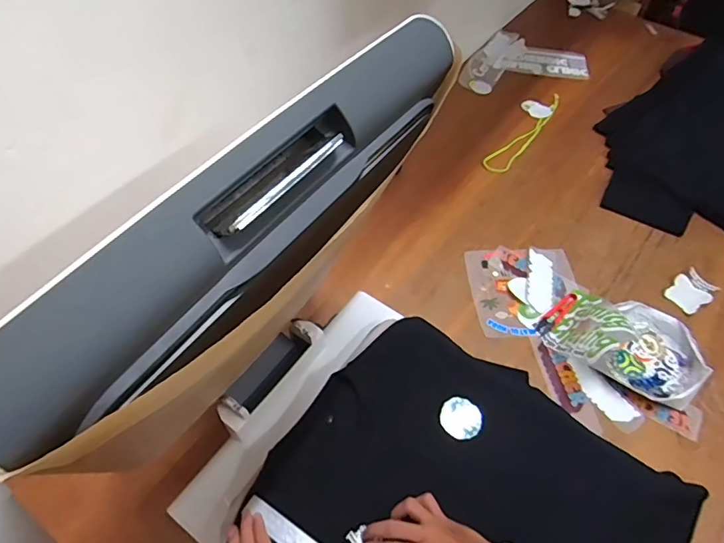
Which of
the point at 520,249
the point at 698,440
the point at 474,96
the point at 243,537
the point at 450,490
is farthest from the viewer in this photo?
the point at 474,96

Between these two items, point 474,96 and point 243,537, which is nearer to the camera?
point 243,537

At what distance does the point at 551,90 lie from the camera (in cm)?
125.2

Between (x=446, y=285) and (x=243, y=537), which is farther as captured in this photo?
(x=446, y=285)

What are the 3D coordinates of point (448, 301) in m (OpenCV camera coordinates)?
(0.162, 0.055, 0.876)

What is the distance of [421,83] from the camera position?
1.293 feet

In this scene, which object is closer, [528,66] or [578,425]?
[578,425]

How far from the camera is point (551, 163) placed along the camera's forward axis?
1082mm

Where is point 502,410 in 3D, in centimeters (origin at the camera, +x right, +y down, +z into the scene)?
(19.8, 19.5, 65.5)

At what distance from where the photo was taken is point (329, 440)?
691 mm

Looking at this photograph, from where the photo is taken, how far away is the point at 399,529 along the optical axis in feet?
1.732

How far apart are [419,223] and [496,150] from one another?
29.3 cm

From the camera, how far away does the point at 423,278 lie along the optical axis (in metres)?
0.903

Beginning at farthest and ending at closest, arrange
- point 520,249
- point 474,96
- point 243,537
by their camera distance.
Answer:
point 474,96 > point 520,249 > point 243,537

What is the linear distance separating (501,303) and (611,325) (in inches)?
7.48

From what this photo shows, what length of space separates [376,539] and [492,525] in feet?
0.610

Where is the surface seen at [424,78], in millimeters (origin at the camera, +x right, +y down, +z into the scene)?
(53, -162, 394)

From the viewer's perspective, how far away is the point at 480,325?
862mm

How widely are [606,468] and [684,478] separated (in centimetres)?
19.2

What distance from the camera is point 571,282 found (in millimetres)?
914

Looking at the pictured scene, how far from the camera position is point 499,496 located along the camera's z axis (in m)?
0.629

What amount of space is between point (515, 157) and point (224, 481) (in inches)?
35.60

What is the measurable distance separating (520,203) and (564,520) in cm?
65.2
